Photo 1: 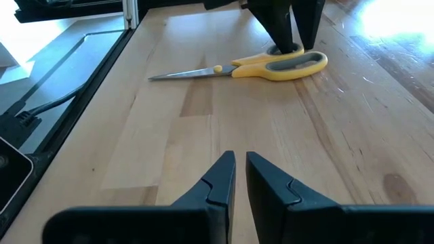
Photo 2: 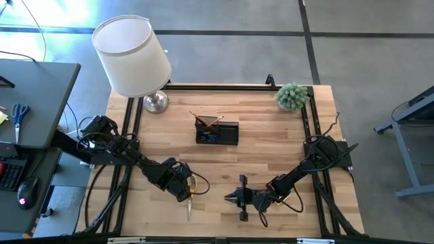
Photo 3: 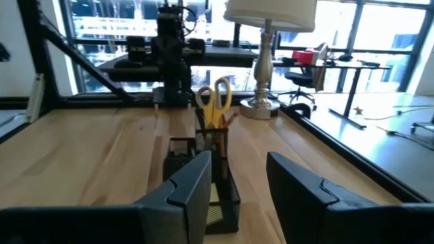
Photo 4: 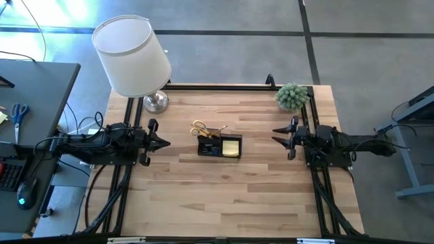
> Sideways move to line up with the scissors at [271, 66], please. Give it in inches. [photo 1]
Right: 1.6 inches
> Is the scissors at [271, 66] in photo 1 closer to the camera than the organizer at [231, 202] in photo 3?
Yes
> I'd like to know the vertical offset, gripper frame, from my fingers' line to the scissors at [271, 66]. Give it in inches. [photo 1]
Up: 1.2 inches
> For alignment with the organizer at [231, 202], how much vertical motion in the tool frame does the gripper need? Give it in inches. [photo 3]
Down: 5.1 inches
